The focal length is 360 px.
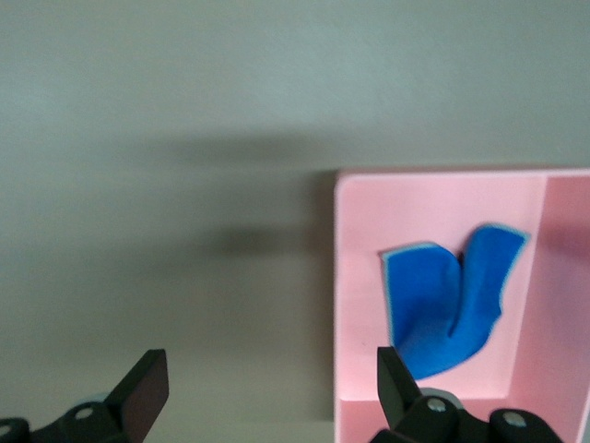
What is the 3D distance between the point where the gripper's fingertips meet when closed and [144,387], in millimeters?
58

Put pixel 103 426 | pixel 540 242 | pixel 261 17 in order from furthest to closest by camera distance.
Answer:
pixel 540 242 > pixel 261 17 > pixel 103 426

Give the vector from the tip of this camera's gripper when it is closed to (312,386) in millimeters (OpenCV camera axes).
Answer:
(30, 150, 294)

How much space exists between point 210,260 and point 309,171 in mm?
151

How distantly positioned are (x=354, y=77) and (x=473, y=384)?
0.40 m

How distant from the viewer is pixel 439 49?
0.34 meters

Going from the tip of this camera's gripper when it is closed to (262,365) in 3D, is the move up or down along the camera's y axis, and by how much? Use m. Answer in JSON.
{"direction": "down", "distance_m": 0.119}

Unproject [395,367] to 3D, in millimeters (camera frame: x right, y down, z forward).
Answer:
(36, 52, 128)

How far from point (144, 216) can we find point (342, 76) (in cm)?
25.7

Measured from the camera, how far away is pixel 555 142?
0.36 metres

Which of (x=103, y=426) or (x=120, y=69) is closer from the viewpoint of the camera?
(x=103, y=426)

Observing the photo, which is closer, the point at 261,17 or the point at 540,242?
the point at 261,17

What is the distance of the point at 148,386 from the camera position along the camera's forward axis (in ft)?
0.43

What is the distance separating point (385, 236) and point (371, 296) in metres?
0.07

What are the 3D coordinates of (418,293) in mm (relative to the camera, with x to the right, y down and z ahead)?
(138, 80, 407)

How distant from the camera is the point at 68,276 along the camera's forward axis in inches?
16.44

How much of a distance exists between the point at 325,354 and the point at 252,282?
0.434 ft

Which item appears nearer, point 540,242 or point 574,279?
point 574,279

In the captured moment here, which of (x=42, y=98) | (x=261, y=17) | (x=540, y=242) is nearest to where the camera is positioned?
(x=261, y=17)

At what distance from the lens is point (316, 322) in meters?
0.43

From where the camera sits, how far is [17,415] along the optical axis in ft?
1.58

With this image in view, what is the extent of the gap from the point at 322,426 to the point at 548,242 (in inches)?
14.17

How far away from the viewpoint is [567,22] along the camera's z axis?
330 mm

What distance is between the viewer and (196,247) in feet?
1.32

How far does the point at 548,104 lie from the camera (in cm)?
35.1

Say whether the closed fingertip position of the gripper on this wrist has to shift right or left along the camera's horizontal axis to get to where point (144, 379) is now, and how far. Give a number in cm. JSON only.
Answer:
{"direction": "left", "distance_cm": 4.4}

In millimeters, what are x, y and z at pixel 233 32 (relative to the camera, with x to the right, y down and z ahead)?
(-60, -181, 337)
